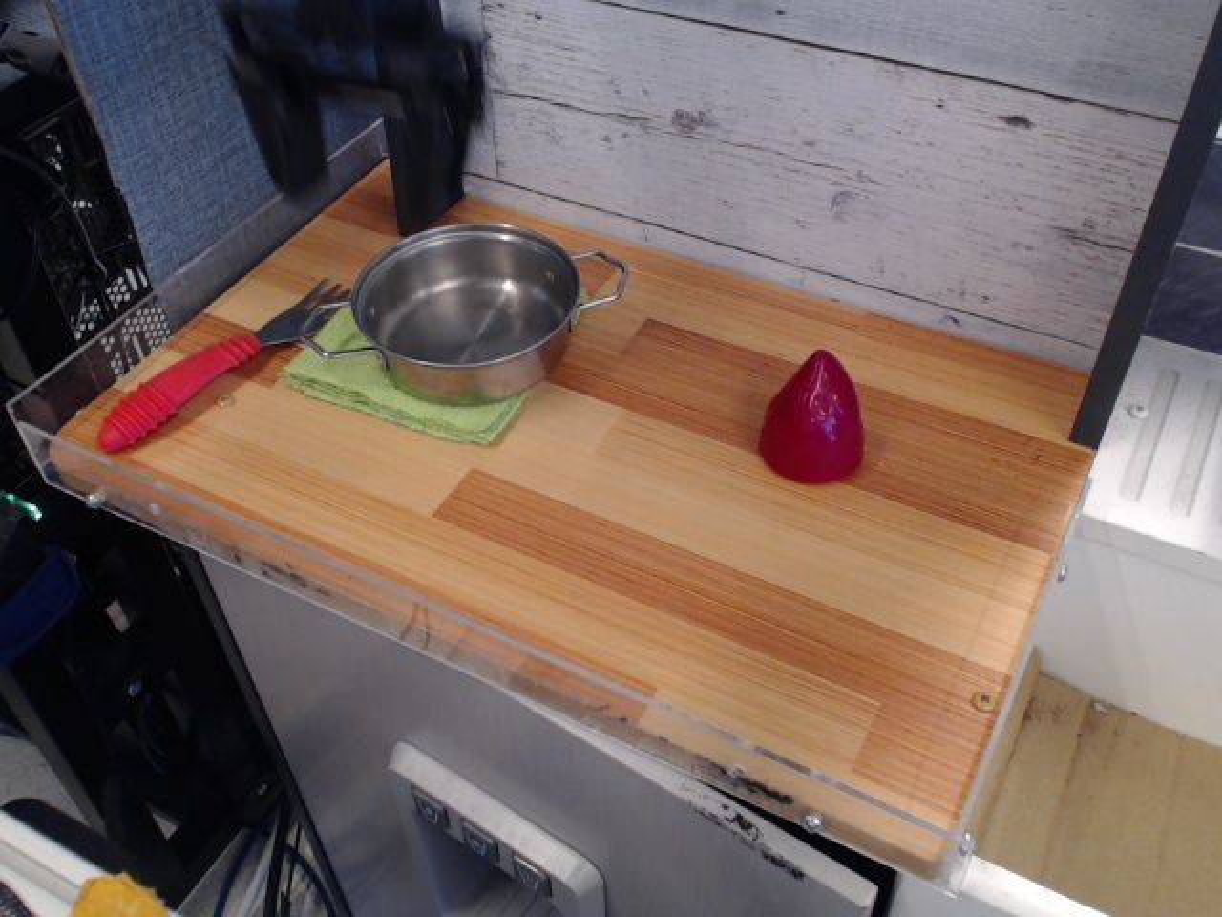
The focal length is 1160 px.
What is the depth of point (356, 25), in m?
0.39
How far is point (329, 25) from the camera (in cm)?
39.2
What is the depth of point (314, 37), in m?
0.40
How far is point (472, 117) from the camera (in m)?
0.40
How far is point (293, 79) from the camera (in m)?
0.42
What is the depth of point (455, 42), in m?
0.39
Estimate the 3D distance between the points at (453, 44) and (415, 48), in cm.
1.3
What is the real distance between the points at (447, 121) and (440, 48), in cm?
2.4
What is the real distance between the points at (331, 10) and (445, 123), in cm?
5.1
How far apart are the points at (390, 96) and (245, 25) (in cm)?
5.6
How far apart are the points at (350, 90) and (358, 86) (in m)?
0.004
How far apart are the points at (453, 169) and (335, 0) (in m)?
0.07
